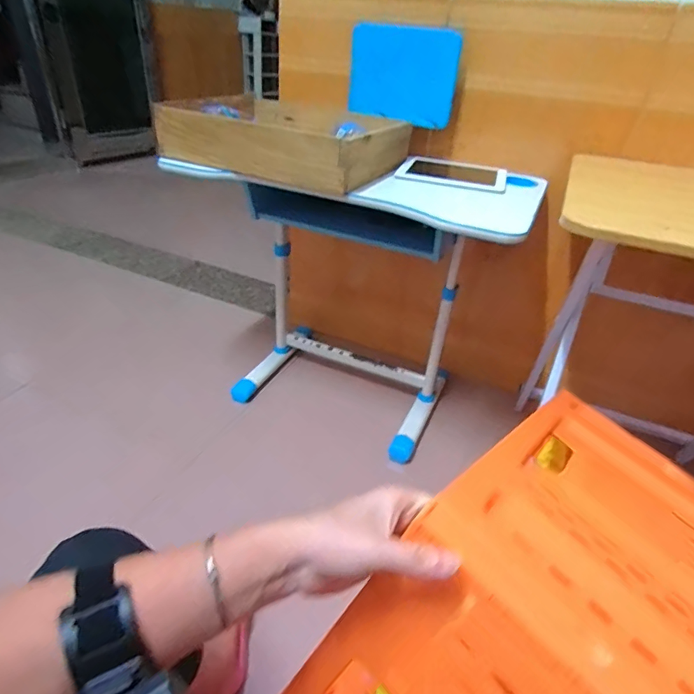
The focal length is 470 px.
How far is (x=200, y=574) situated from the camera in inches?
11.11

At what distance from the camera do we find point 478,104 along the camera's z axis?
1.117 meters

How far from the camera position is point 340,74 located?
1.181 metres

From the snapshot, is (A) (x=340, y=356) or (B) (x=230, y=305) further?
(B) (x=230, y=305)

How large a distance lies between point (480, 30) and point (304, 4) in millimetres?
401

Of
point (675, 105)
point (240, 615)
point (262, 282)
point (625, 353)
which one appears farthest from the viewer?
point (262, 282)

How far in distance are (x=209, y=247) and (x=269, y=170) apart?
4.227ft

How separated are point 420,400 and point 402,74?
850mm

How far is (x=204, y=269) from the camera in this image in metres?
2.147

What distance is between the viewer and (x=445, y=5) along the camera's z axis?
103.4cm

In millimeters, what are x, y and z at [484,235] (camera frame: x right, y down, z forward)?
(247, -199, 835)

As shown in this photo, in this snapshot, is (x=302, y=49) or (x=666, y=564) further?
(x=302, y=49)

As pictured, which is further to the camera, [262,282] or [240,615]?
[262,282]

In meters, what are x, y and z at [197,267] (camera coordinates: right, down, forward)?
(-0.687, -0.365, 2.147)

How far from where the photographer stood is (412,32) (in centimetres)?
103.3

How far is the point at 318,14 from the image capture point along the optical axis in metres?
1.084

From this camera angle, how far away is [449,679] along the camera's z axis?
313 millimetres

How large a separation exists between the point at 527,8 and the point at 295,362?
1.086 m

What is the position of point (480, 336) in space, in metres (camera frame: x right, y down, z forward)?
(0.499, -0.039, 1.748)

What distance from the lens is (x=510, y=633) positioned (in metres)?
0.288

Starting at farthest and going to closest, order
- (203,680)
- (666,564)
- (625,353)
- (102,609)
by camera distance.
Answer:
(625,353) > (203,680) > (666,564) > (102,609)

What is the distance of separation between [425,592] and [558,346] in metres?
0.771

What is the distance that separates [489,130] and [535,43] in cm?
19.8
